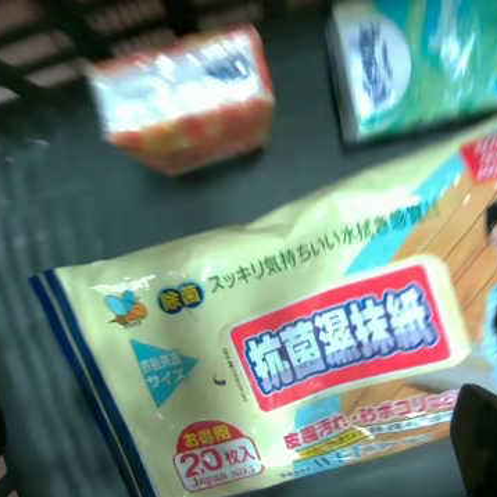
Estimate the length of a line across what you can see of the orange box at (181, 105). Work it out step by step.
Real span: about 5.4 cm
Edges: (103, 129), (270, 78)
Apparent span = sqrt((270 - 103)^2 + (129 - 78)^2) = 175 px
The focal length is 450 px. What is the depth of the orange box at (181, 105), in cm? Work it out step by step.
Depth = focal length * real span / apparent span = 450 * 5.4 / 175 = 13.9 cm
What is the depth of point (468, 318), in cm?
17.8
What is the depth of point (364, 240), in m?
0.180
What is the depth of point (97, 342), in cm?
19.7
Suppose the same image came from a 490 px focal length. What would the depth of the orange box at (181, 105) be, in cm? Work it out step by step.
Depth = focal length * real span / apparent span = 490 * 5.4 / 175 = 15.1 cm
